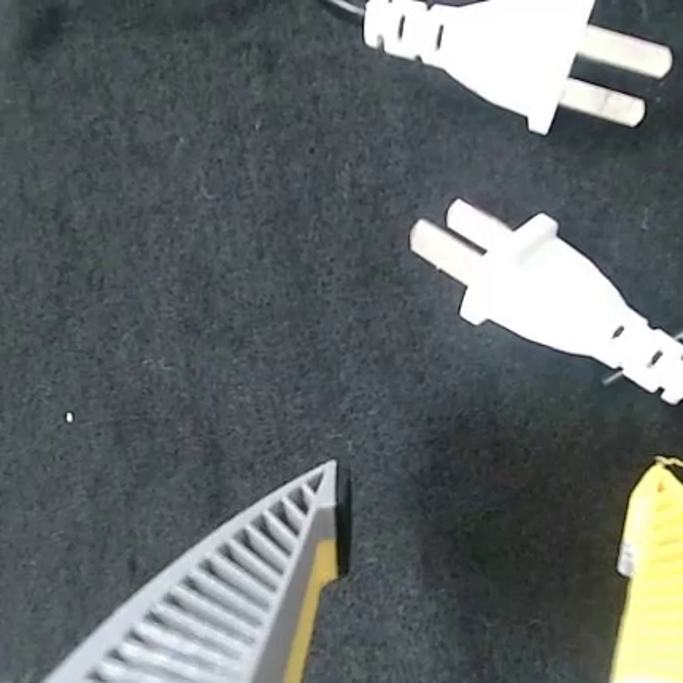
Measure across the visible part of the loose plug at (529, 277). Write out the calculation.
True size ≈ 5.2 cm
Edges: (411, 230), (664, 332)
Apparent size = √((664 − 411)² + (332 − 230)²) = 273 px
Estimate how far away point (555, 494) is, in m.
0.134
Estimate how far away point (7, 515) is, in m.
0.177
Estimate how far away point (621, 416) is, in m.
0.132
